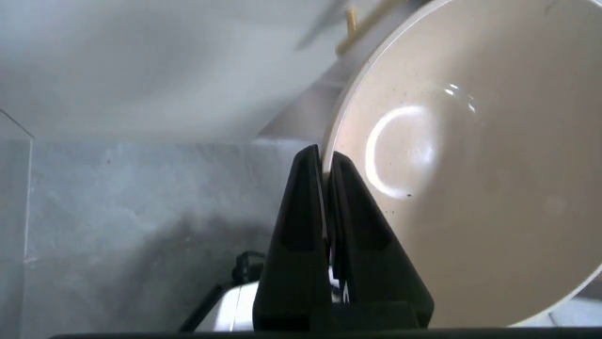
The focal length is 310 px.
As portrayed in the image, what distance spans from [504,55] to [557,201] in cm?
7.9

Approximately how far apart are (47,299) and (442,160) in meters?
0.782

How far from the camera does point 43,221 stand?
621 mm

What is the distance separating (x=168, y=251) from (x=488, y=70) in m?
0.736

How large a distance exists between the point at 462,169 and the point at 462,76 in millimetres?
51

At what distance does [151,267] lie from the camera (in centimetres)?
70.0

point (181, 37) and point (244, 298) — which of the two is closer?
point (181, 37)

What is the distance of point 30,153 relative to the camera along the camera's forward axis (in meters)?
0.624

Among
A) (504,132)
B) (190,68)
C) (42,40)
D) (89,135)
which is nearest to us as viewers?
(504,132)

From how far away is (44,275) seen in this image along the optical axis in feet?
2.010

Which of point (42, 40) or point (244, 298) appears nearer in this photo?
point (42, 40)

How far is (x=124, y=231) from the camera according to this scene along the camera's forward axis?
2.244ft

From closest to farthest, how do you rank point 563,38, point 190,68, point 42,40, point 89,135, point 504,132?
point 563,38 < point 504,132 < point 42,40 < point 190,68 < point 89,135

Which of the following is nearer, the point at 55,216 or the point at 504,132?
the point at 504,132

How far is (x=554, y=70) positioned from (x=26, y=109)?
0.565 metres

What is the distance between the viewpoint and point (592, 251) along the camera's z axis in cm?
13.7

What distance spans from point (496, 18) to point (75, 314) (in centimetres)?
82.7

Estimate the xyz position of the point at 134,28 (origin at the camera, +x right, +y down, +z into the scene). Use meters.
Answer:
(-0.147, -0.129, 0.272)

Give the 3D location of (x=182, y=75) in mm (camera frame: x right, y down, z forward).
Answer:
(-141, -117, 370)

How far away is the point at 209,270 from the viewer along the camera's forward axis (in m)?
0.754

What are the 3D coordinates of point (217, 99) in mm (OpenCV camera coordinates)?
(-121, -109, 454)

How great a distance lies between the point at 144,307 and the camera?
686 mm

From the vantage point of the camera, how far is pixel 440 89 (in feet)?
0.523
